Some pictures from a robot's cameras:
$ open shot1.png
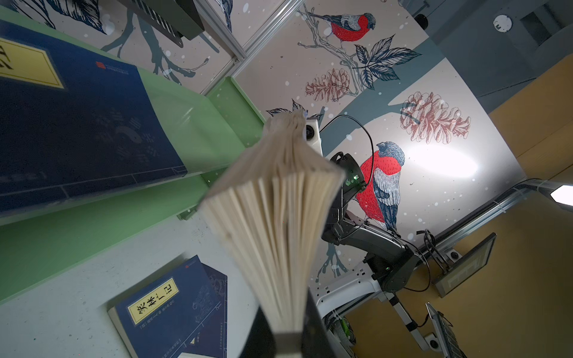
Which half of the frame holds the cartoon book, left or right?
left
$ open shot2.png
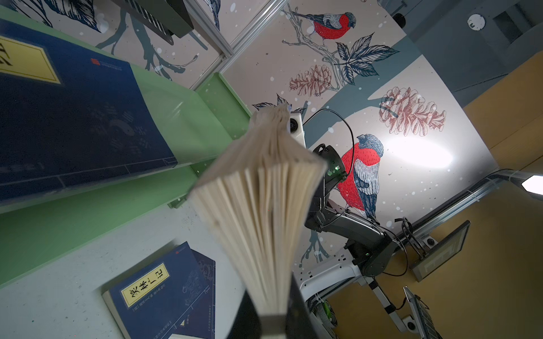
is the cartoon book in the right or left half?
left
